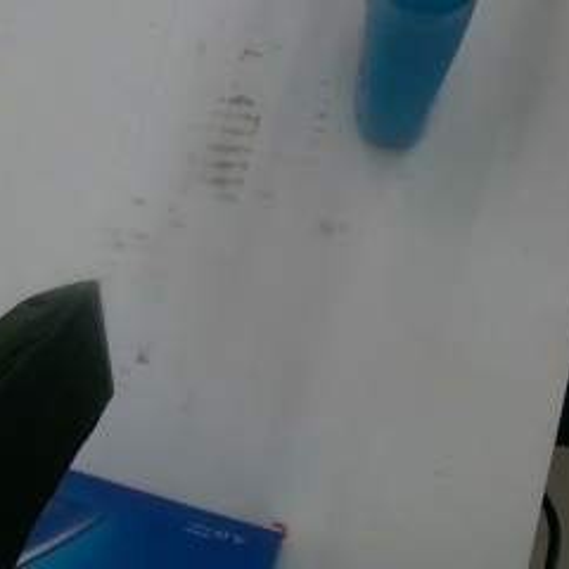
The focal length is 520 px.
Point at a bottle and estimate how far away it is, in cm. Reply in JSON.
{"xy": [416, 29], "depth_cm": 20.0}
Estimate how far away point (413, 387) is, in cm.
31.3
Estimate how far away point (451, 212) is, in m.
0.323
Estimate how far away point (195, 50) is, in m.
0.348
